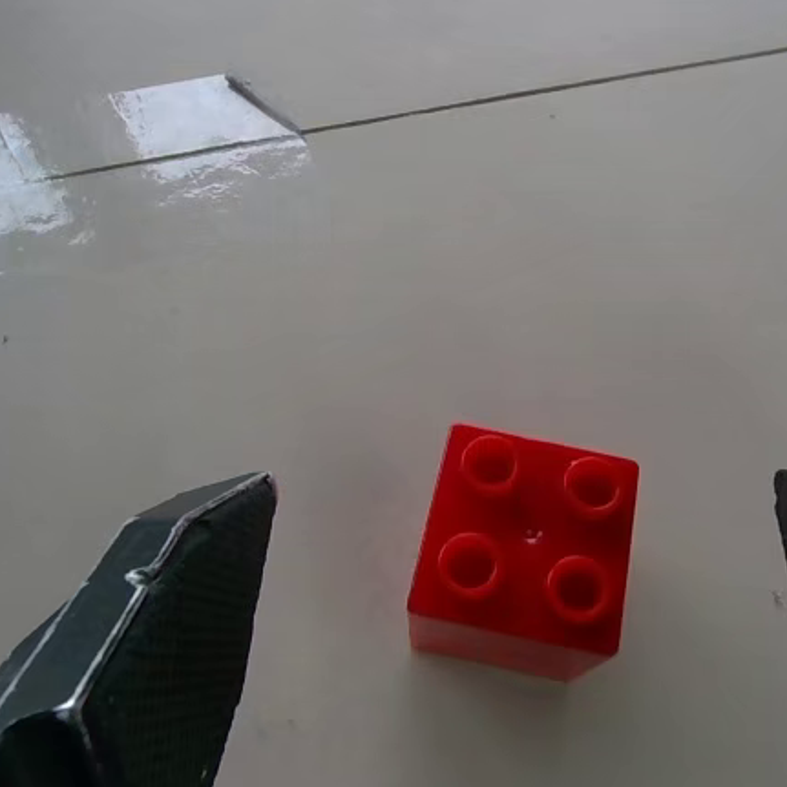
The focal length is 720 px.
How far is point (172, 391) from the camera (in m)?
0.154
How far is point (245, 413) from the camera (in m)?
0.152
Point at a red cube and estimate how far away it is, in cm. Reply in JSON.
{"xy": [526, 550], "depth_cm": 10.8}
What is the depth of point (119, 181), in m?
0.182
